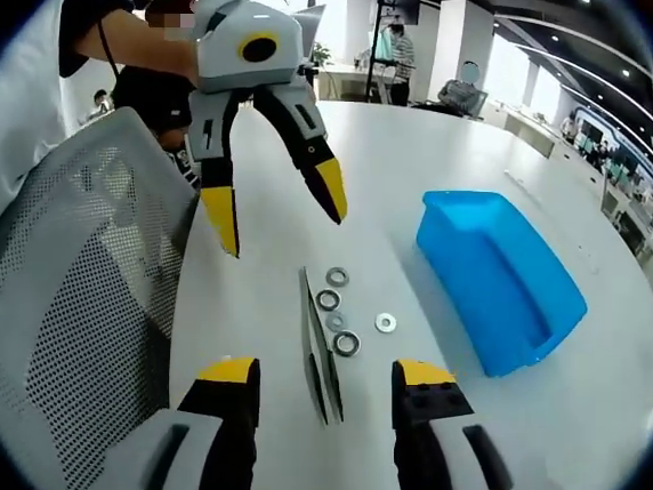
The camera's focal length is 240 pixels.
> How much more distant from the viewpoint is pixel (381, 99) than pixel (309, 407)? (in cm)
189.1 centimetres
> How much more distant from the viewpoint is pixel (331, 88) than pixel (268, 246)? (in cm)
232.4 centimetres
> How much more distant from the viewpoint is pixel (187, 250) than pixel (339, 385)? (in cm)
7.2 centimetres
